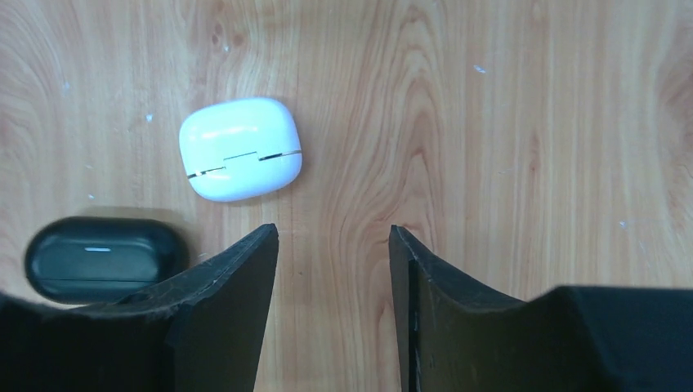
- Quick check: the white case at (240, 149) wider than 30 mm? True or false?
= True
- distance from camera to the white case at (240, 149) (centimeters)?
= 15.4
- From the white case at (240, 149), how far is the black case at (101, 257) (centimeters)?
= 7.5
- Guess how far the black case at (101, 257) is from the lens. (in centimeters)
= 14.9
